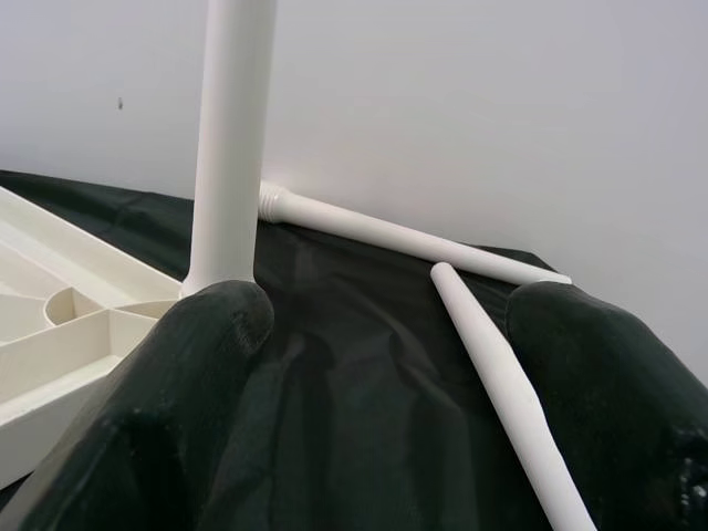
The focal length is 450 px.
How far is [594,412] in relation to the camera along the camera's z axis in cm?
7.2

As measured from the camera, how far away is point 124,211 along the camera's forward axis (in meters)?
0.501

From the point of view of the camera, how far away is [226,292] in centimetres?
8.8

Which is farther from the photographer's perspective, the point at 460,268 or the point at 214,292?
the point at 460,268

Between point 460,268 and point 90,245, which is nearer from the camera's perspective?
point 90,245

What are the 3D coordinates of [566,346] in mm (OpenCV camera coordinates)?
(38, 15, 80)

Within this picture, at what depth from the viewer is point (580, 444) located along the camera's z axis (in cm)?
7.3

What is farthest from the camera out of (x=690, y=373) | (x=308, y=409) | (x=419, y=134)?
(x=419, y=134)

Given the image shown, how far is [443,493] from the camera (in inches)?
9.16

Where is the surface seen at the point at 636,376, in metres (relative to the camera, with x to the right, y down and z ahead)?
(0.041, 0.017, 0.065)

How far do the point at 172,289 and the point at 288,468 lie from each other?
149mm

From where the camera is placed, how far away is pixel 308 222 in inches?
21.71

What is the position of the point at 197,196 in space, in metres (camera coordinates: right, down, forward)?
(-0.098, -0.040, 0.281)

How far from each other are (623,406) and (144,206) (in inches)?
21.53

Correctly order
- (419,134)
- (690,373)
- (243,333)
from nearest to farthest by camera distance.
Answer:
1. (690,373)
2. (243,333)
3. (419,134)

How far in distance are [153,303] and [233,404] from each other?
0.737 feet

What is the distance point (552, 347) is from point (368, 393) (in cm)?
22.7

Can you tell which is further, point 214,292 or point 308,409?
point 308,409

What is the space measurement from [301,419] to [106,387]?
21.7 centimetres

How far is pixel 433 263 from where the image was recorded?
55.4cm

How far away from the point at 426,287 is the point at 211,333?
43.7 cm

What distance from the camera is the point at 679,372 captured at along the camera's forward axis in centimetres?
6.3

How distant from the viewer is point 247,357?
88 mm
